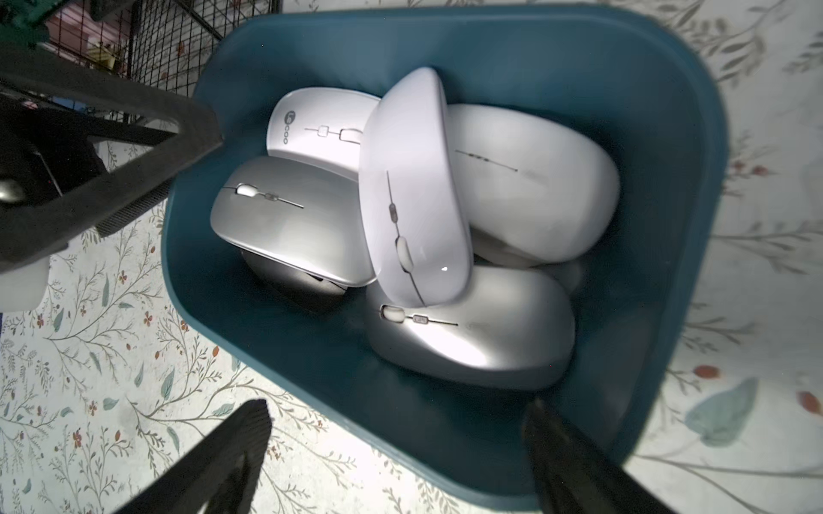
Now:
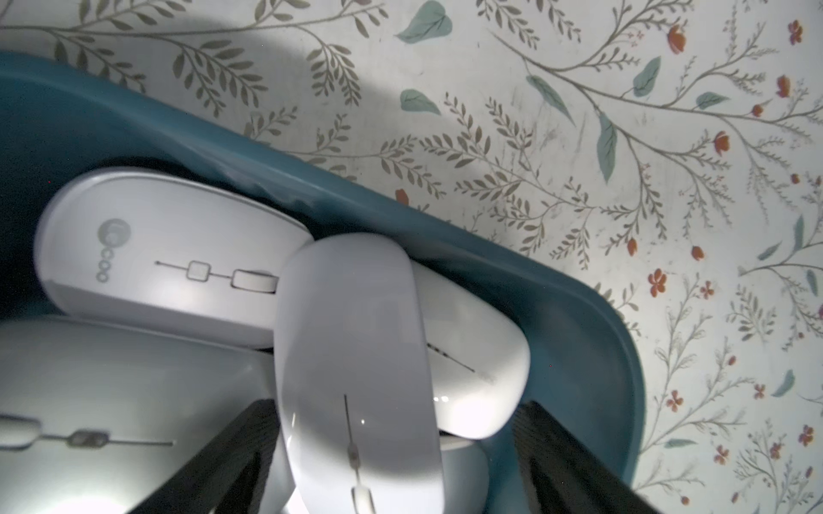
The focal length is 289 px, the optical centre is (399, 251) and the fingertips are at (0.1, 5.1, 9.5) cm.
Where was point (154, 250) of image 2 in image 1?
[304, 122]
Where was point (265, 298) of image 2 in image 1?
[356, 147]
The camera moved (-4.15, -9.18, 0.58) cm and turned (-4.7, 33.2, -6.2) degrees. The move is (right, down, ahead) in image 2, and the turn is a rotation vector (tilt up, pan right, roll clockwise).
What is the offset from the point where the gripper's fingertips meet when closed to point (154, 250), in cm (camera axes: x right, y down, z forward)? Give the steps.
In image 1: (304, 122)
Lens distortion: small
Corrected for the turn = (304, 122) rotated by (4.7, -33.2, 6.2) degrees = (52, -12)
Shift in y = -12 - 250 = -262 px
Pixels from centre = -12 - 251 = -263 px
Depth = (focal length · move down - pixels from centre · move ahead) / shift = (289 · (-9.18) - (-263) · 0.58) / (-262) = (-2653.02 - (-152.54)) / (-262) = -2500.48 / (-262) = 9.5 cm
Right of the camera = (x - centre x) · depth / focal length = (154 - 399) · 9.5 / 289 = -8.1 cm
Down from the camera = (y - centre y) · depth / focal length = (250 - 251) · 9.5 / 289 = 0.0 cm
Offset = (right, down, depth) - fingertips = (-8.1, 0.0, 9.5) - (0.1, 5.1, 9.5) = (-8.2, -5.1, 0.0) cm
Would closing now pinch that exact spot? no
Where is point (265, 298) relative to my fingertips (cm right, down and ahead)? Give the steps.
In image 1: (356, 147)
Lens distortion: small
Corrected for the turn = (356, 147) rotated by (4.7, -33.2, 6.2) degrees = (155, 64)
Shift in y = 64 - 298 = -234 px
Pixels from centre = 64 - 251 = -187 px
Depth = (focal length · move down - pixels from centre · move ahead) / shift = (289 · (-9.18) - (-187) · 0.58) / (-234) = (-2653.02 - (-108.46)) / (-234) = -2544.56 / (-234) = 10.9 cm
Right of the camera = (x - centre x) · depth / focal length = (265 - 399) · 10.9 / 289 = -5.1 cm
Down from the camera = (y - centre y) · depth / focal length = (298 - 251) · 10.9 / 289 = 1.8 cm
Offset = (right, down, depth) - fingertips = (-5.1, 1.8, 10.9) - (0.1, 5.1, 9.5) = (-5.2, -3.3, 1.4) cm
Would closing now pinch that exact spot? no
